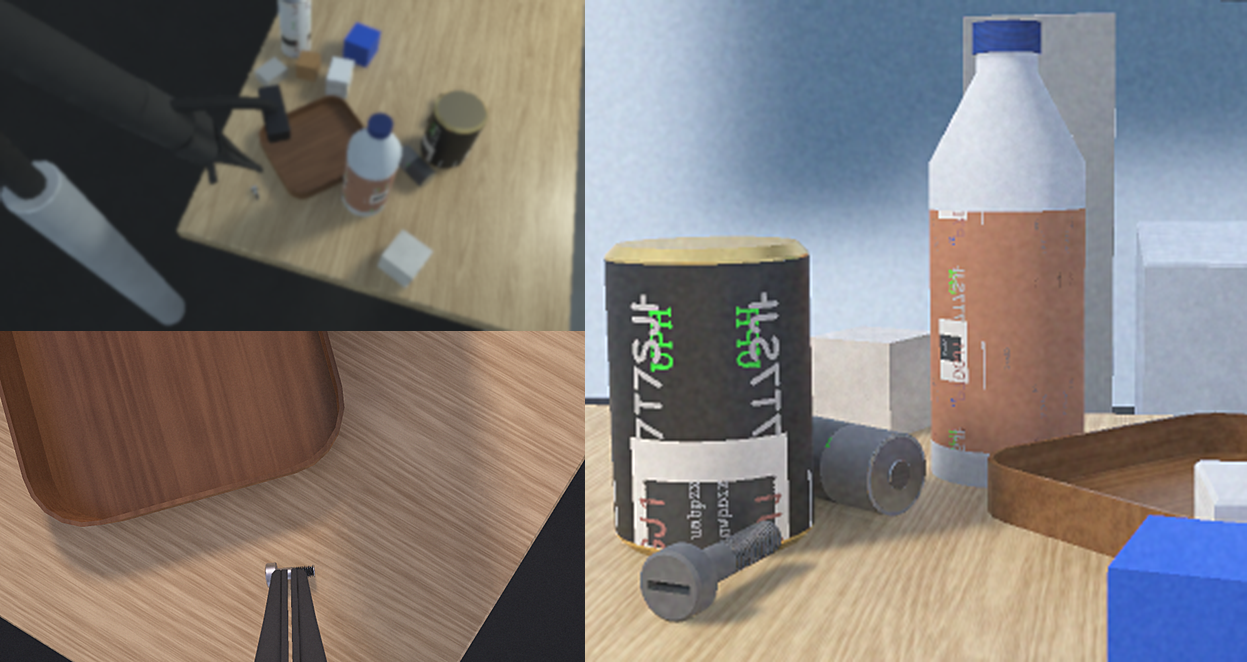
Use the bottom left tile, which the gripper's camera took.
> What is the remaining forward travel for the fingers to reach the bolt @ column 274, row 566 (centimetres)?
6.1 centimetres
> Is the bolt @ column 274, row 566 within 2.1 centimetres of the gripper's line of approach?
No
